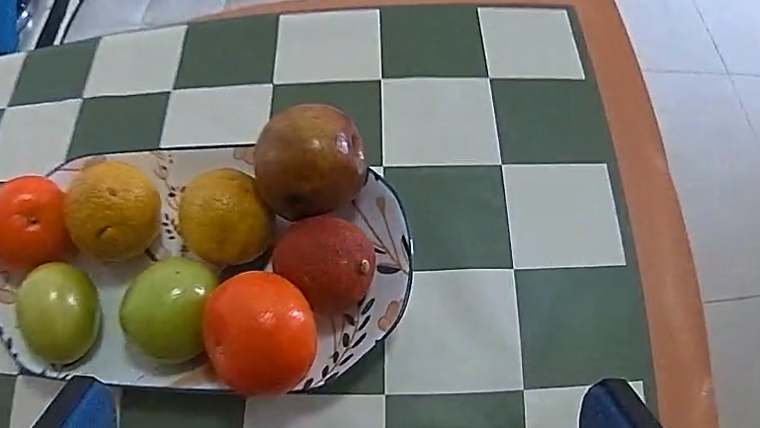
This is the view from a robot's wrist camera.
From this vantage point, how far off is the oval floral plate in cm? Round it. Answer in a sentence. -> The distance from the camera to the oval floral plate comes out to 37 centimeters.
Let me know the depth of the larger brown-green fruit @ (x=308, y=146). Give it in cm. Round it. Answer in a sentence. -> The distance from the camera to the larger brown-green fruit @ (x=308, y=146) is 32 centimeters.
How wide is the larger brown-green fruit @ (x=308, y=146), for grasping purposes in cm? Round it. Answer in a sentence. -> To fit around the larger brown-green fruit @ (x=308, y=146), the fingers should spread 6 centimeters.
